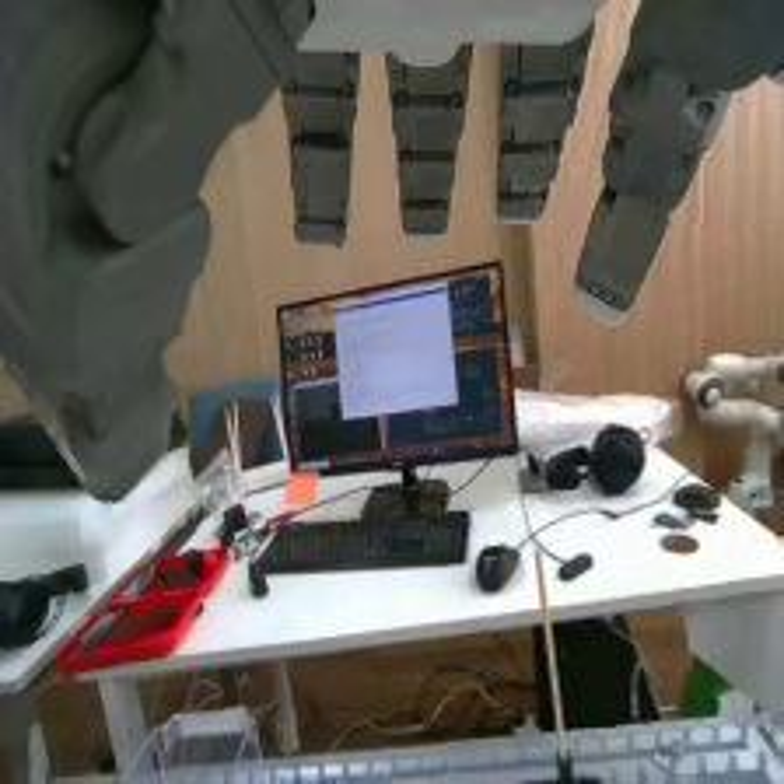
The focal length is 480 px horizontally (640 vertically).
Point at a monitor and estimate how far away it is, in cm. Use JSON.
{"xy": [411, 372], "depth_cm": 107.6}
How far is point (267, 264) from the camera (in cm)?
278.5
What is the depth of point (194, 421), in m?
2.811
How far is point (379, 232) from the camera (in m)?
2.693
